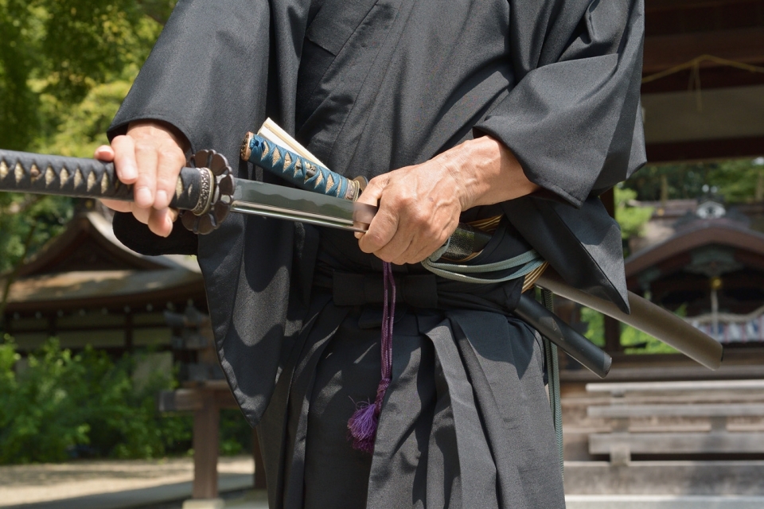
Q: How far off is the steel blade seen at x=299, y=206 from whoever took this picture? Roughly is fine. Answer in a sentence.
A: The scene depth at the steel blade seen at x=299, y=206 is 4 ft.
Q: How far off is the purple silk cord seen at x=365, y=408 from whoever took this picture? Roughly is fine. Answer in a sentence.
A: The scene depth at the purple silk cord seen at x=365, y=408 is 4 ft.
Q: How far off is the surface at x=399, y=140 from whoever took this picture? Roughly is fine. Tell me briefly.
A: The scene depth at the surface at x=399, y=140 is 5 ft.
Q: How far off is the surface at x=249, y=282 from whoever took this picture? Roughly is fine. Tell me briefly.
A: The scene depth at the surface at x=249, y=282 is 5 ft.
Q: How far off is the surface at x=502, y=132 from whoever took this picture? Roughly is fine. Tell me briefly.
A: The scene depth at the surface at x=502, y=132 is 4 ft.
